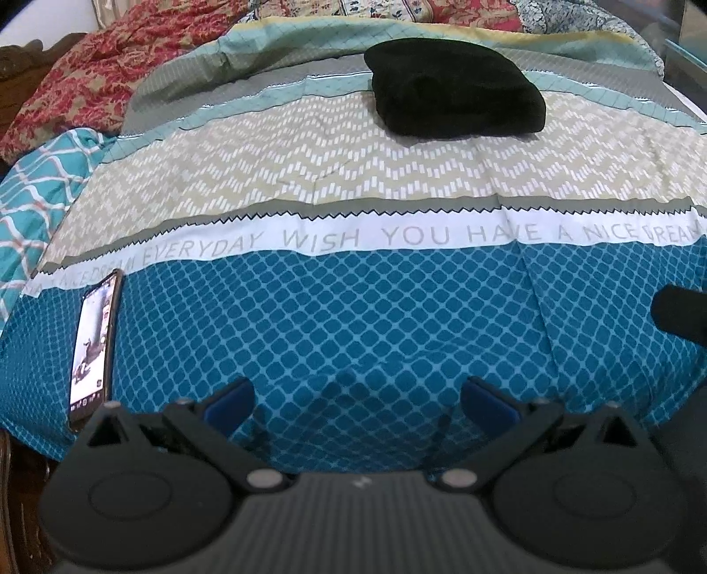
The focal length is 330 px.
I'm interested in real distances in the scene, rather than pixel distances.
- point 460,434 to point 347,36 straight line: 70.7 cm
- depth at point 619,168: 27.3 cm
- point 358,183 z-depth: 30.9 cm
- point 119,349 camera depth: 24.1 cm
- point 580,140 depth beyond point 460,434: 14.0 cm
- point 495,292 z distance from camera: 21.9 cm
